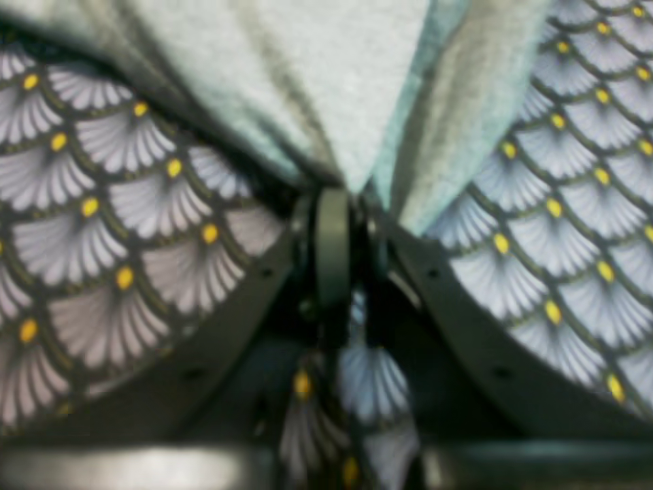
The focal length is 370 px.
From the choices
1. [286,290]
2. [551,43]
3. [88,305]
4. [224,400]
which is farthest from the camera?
[551,43]

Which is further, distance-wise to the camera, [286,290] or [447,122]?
[447,122]

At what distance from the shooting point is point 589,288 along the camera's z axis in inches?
4.81

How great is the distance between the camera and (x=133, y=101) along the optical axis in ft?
0.442

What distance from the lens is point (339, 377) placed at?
10.8cm

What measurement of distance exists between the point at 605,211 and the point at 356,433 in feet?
0.393

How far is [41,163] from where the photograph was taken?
12.5 cm

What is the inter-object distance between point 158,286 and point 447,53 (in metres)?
0.120

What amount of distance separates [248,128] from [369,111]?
3.7 cm

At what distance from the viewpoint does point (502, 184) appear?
0.437 ft

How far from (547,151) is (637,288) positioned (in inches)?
2.32

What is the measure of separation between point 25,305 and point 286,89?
97mm

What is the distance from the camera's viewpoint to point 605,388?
4.39 inches

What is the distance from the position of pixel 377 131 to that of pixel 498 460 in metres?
0.095

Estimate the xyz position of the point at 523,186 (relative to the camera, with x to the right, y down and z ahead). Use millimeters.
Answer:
(73, -22, 134)

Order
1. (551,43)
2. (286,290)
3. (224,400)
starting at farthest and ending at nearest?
(551,43) > (286,290) > (224,400)

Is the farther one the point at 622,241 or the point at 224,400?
the point at 622,241

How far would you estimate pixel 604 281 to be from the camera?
123mm

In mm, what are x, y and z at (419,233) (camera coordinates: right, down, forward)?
(28, -3, 110)

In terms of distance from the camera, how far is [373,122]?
0.114 m

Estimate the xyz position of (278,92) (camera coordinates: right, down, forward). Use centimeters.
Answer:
(-1.4, -4.6, 11.4)

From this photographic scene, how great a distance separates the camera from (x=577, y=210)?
0.132m
